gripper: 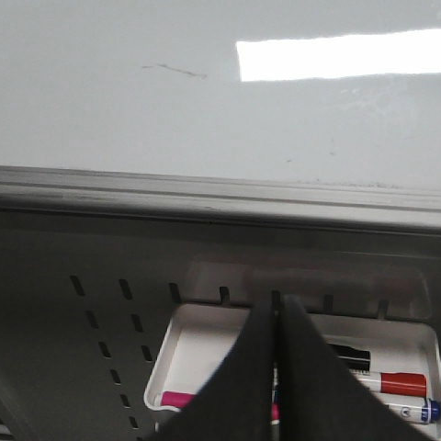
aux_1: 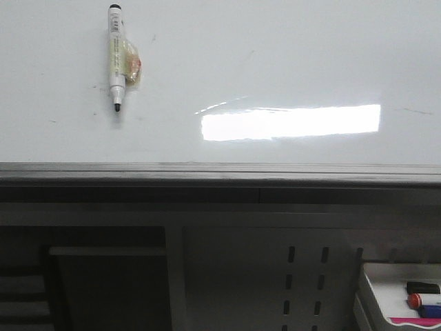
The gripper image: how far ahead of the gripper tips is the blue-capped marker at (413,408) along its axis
139 millimetres
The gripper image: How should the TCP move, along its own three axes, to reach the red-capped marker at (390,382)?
right: 80 millimetres, down: 154 millimetres and forward: 155 millimetres
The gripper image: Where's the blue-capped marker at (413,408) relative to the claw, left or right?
right
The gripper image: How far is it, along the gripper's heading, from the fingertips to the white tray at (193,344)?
192 millimetres
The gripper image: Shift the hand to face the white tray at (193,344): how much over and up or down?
left: 63 millimetres and down: 148 millimetres
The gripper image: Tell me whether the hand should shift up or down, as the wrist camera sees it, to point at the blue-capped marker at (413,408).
down
